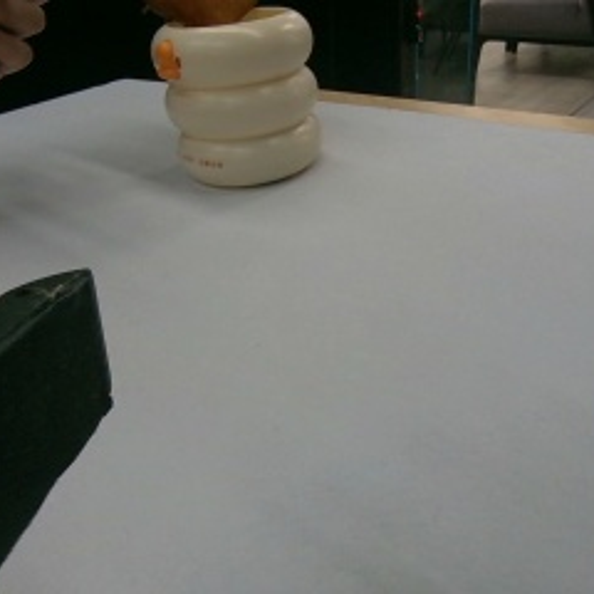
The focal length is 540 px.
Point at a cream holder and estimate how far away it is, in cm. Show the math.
Pixel: (241, 80)
Edge pixels: (167, 111), (316, 86)
Size in the image = sqrt((316 - 167)^2 + (111 - 86)^2) = 151 px
Real size: about 9.8 cm
Distance = focal length * real size / size in the image = 540 * 9.8 / 151 = 35.0 cm
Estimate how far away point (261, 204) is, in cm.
34.5
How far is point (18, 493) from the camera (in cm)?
6.8
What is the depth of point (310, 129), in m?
0.370
